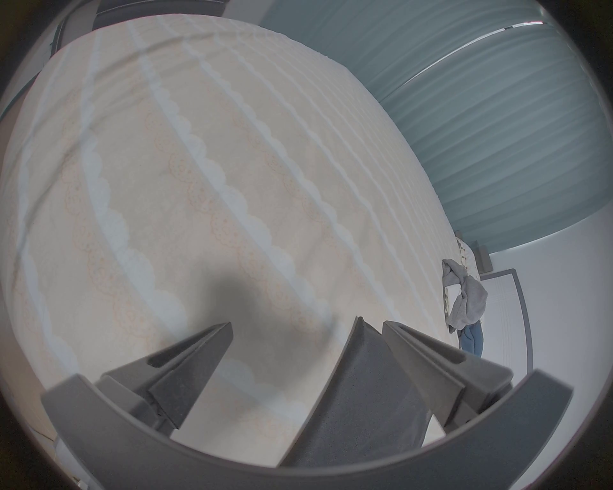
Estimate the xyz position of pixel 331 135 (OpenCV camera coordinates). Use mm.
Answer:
(40, -173, 229)

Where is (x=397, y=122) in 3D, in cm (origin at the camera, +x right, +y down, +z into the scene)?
(71.7, -95.6, 100.8)

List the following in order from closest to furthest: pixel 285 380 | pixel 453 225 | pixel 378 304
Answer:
pixel 285 380, pixel 378 304, pixel 453 225

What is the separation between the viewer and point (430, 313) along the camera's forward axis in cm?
28.6

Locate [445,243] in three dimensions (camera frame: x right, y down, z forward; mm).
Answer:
(613, -9, 593)

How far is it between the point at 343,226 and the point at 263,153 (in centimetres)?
11.0

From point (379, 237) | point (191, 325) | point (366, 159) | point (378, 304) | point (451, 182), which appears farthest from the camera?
point (451, 182)

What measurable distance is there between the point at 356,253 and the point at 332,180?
92 millimetres

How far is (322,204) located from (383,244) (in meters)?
0.12

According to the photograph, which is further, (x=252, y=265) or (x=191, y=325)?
(x=252, y=265)

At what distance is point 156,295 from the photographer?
0.07 meters

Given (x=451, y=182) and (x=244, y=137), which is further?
(x=451, y=182)

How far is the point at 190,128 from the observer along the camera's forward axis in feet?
0.34

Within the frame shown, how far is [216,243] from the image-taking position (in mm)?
99

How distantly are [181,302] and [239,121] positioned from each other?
16.7cm

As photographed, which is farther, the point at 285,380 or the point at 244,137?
the point at 244,137

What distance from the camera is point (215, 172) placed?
11.0 cm

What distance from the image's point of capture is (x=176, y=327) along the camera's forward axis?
0.234 ft

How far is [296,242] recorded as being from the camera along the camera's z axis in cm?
13.6

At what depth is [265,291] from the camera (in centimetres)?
11.0

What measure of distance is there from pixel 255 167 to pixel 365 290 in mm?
163

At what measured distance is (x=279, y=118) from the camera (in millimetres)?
170

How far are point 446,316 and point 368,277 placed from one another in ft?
1.34
